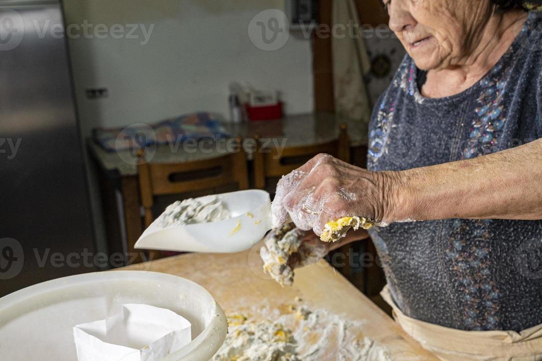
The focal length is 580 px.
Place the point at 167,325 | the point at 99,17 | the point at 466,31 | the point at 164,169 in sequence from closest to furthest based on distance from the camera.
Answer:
1. the point at 167,325
2. the point at 466,31
3. the point at 164,169
4. the point at 99,17

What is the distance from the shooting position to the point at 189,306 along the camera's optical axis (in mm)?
916

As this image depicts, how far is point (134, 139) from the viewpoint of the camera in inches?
121

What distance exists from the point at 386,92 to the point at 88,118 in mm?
2251

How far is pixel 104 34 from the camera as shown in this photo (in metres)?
3.19

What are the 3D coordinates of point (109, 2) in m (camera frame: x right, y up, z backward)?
(-0.89, 0.98, -3.18)

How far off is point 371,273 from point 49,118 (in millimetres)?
1799

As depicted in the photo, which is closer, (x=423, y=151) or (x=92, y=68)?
(x=423, y=151)

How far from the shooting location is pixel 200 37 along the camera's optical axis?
340 centimetres

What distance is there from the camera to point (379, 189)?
0.82 metres

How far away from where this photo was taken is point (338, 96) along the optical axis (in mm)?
3685

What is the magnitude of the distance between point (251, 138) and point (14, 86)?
1.12 metres

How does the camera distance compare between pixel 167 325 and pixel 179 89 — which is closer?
pixel 167 325

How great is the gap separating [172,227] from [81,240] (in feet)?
6.79

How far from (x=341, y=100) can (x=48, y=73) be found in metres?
1.79

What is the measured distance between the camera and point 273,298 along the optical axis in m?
1.38

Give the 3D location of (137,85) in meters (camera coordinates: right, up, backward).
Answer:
(-0.76, 0.54, -3.32)

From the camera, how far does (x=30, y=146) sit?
269cm

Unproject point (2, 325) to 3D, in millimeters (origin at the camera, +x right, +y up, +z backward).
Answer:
(-394, -213, -881)

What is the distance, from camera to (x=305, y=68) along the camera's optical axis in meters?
3.72

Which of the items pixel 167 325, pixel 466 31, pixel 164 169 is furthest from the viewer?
pixel 164 169

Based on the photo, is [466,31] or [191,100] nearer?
[466,31]

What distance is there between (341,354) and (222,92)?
2591mm
